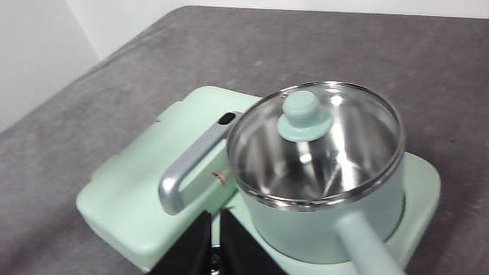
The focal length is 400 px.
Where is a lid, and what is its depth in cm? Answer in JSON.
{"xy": [333, 144], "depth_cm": 38.0}
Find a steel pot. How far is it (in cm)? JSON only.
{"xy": [315, 151], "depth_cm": 38.1}
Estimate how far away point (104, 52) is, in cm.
168.0
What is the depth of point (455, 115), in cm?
52.3
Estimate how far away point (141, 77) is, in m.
0.873
